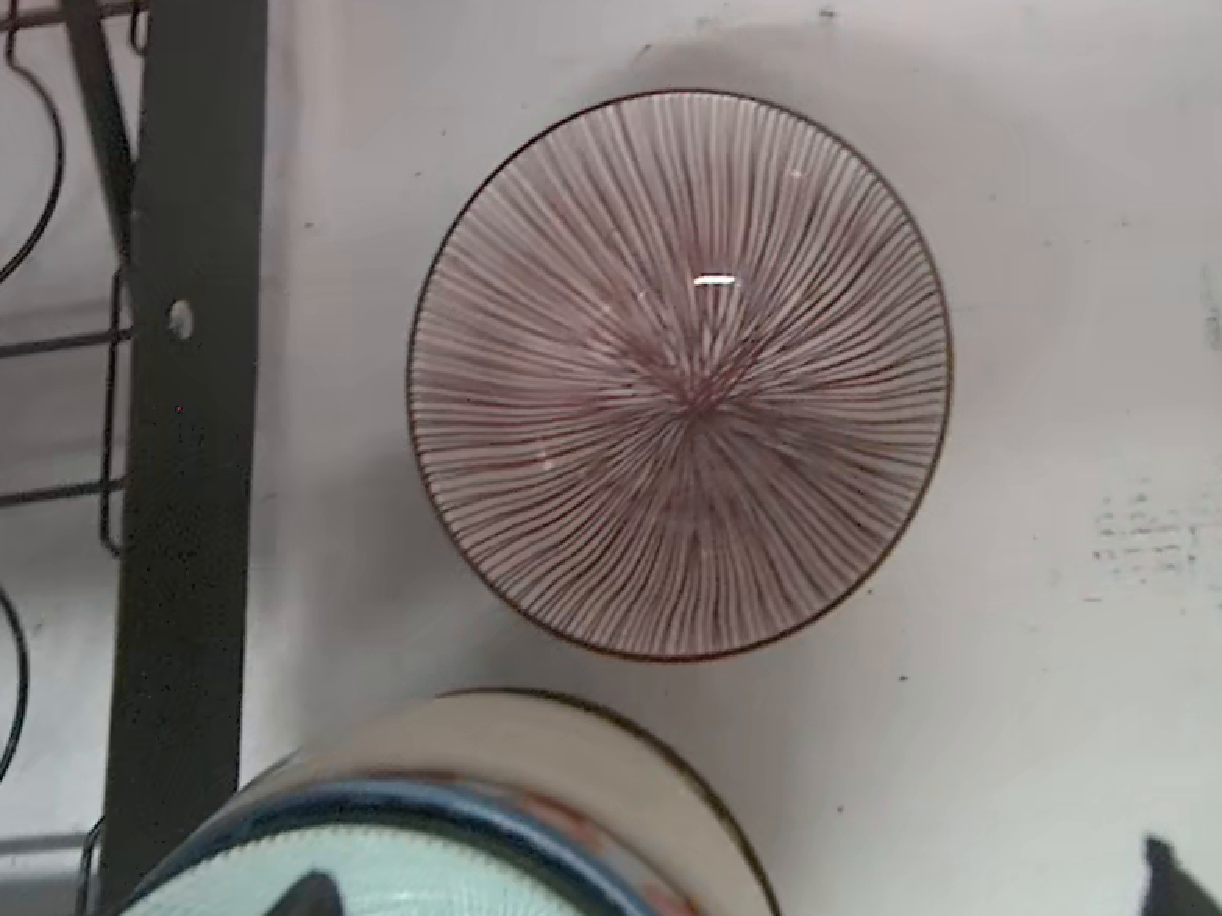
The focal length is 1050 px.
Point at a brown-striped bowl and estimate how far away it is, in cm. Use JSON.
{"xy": [679, 376], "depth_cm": 26.4}
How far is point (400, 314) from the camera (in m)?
0.288
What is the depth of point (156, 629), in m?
0.213
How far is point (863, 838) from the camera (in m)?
0.246
